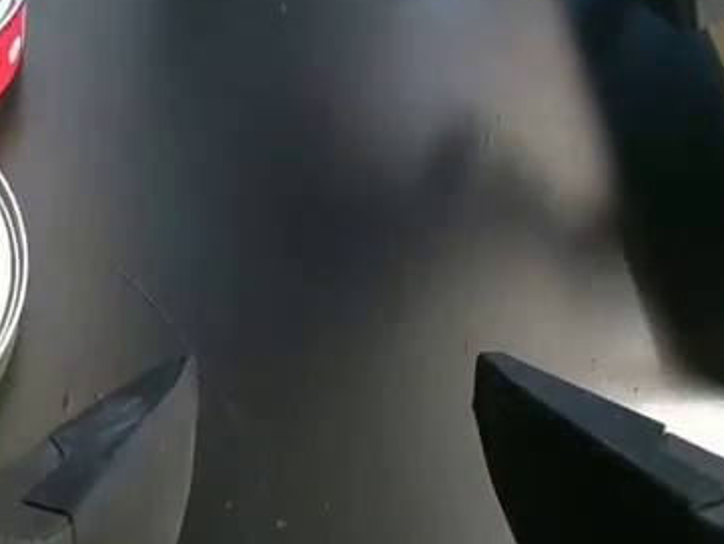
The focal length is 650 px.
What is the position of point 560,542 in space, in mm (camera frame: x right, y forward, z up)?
(24, 84, -33)

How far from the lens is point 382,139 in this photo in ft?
0.804

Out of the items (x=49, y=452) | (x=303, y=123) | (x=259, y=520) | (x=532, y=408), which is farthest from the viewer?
(x=303, y=123)

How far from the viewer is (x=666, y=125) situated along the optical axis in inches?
13.29

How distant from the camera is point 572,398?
9.0 centimetres

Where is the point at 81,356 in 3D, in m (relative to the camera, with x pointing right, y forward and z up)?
(-0.074, 0.165, -0.022)

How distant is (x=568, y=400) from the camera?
0.089 metres

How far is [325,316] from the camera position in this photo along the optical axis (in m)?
0.206

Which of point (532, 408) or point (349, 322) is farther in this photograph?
point (349, 322)

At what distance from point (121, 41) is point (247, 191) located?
0.214ft

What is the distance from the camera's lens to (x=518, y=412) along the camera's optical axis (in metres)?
0.093

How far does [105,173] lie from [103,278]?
0.109 ft

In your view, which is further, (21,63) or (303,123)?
(303,123)

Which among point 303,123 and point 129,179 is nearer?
point 129,179

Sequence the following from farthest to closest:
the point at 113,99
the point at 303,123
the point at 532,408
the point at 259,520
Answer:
the point at 303,123
the point at 113,99
the point at 259,520
the point at 532,408

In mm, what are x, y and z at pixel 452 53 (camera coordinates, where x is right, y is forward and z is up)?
(37, 282, 92)

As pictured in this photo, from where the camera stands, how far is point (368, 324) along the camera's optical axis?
0.213 meters

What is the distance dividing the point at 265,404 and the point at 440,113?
14.1 cm

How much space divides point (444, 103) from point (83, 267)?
159mm

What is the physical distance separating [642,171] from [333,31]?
0.158 meters

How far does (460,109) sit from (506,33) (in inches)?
2.35

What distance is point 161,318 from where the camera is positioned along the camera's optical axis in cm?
18.0

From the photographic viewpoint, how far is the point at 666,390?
0.269m
